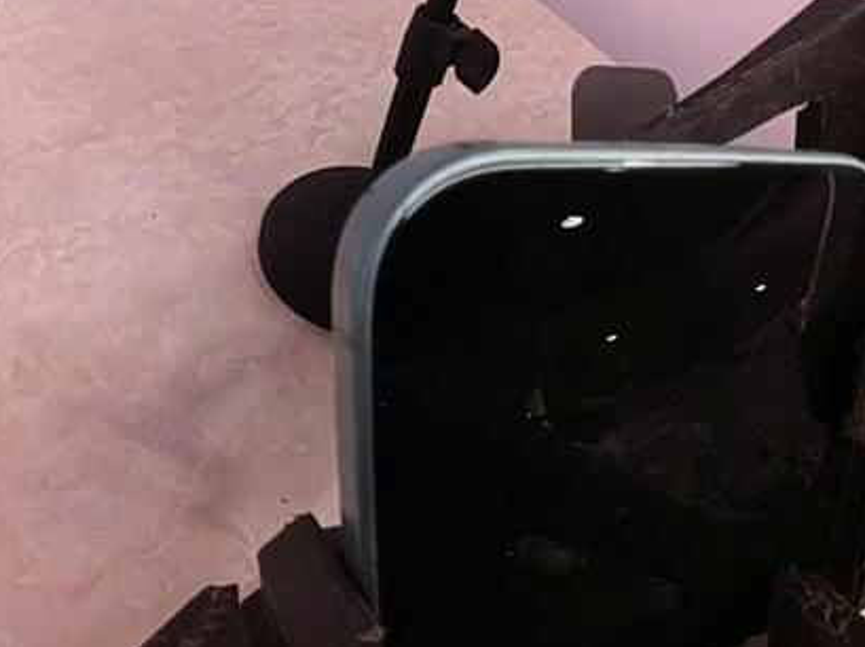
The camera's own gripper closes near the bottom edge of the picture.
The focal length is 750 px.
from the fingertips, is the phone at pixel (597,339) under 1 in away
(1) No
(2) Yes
(1) No
